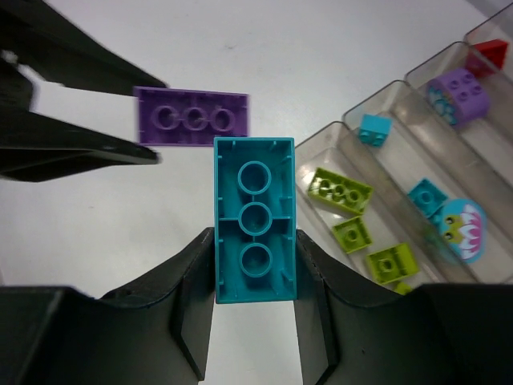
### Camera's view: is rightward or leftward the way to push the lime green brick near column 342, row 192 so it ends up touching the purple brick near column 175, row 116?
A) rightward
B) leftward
B

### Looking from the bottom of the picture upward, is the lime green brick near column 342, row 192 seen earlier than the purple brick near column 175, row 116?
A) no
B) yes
B

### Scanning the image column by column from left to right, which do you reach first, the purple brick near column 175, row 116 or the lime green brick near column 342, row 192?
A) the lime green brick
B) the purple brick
B

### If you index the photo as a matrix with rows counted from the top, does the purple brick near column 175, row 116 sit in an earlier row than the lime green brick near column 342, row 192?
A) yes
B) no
A

